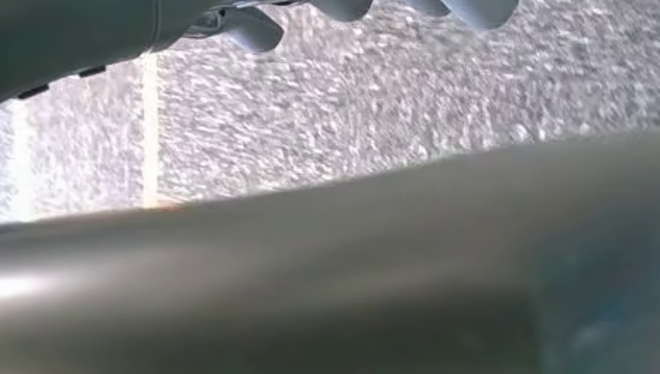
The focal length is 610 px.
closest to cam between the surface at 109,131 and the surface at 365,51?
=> The surface at 365,51
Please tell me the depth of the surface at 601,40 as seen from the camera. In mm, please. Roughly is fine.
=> 371 mm
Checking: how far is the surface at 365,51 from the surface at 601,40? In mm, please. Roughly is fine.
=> 176 mm
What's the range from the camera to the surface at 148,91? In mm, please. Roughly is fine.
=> 643 mm
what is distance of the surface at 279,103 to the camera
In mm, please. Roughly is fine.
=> 533 mm
